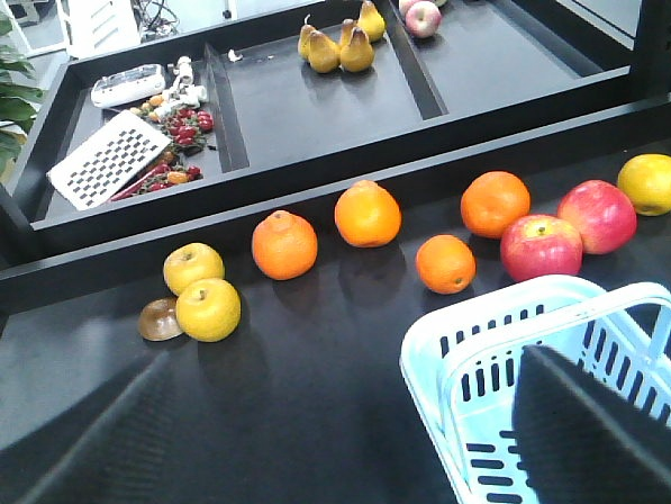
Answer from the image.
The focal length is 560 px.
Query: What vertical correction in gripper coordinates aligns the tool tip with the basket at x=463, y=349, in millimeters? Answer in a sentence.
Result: The gripper's vertical error to the basket at x=463, y=349, expressed in its own frame, is 126 mm down.
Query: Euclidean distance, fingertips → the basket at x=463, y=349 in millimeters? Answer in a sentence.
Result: The distance from the fingertips to the basket at x=463, y=349 is 262 mm.
